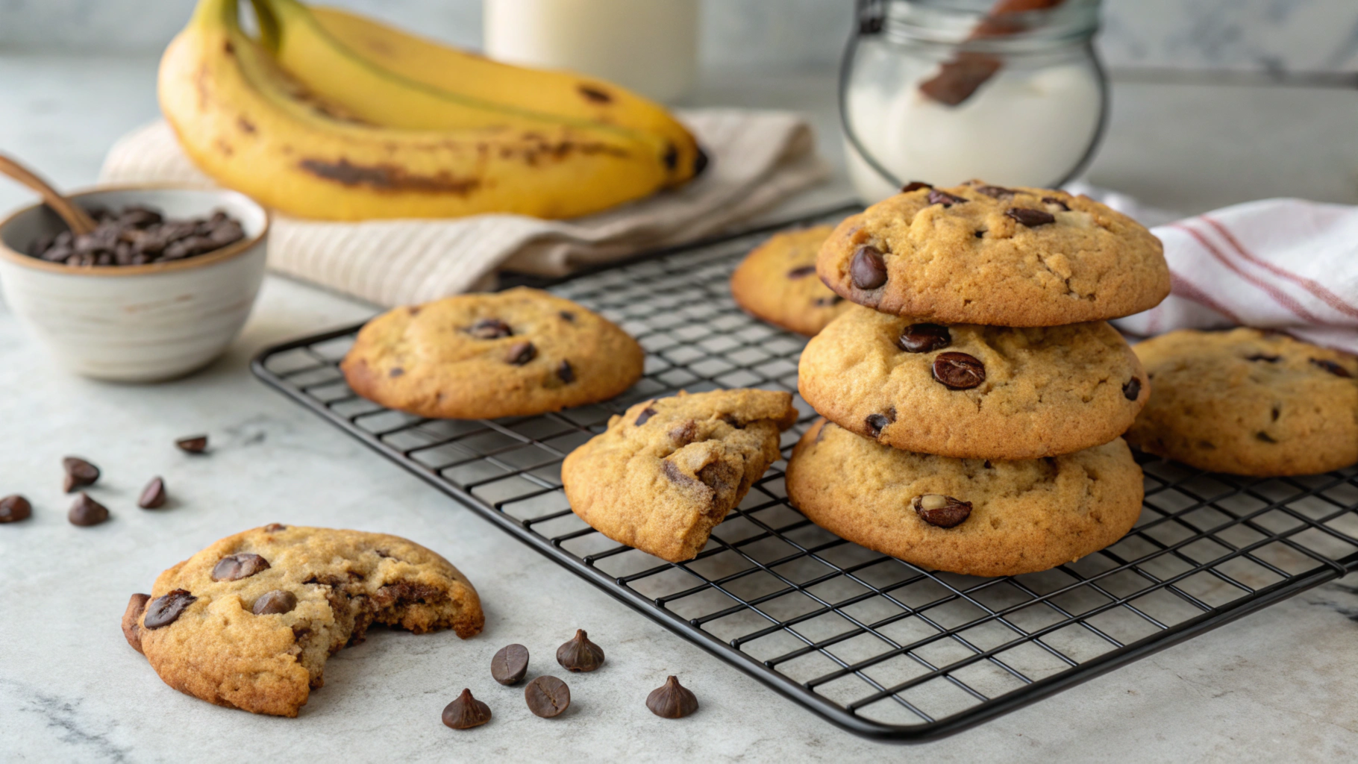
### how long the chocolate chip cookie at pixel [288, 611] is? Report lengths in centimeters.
It's 7.5 cm long.

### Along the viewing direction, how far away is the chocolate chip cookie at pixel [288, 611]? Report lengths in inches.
Looks like 15.7 in.

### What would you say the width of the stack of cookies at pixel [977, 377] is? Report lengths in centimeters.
About 8.7 cm.

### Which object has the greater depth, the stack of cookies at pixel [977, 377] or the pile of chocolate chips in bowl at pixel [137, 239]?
The pile of chocolate chips in bowl sits farther back.

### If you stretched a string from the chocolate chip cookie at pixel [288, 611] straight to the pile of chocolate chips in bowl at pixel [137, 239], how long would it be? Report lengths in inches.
Around 6.2 in.

